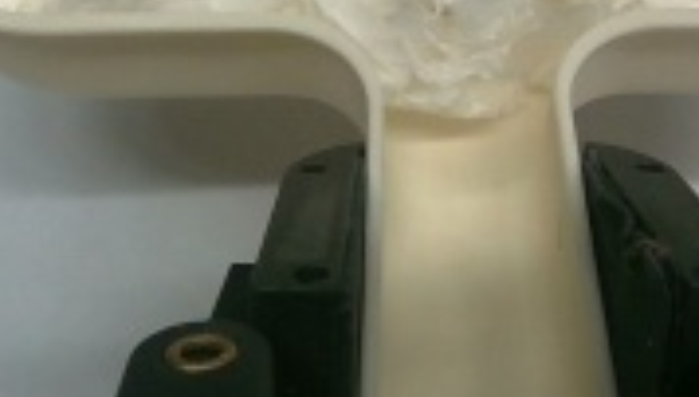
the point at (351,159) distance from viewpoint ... 0.095 m.
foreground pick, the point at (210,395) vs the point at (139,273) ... The point at (210,395).
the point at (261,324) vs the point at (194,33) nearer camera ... The point at (261,324).
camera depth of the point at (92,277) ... 0.161 m.
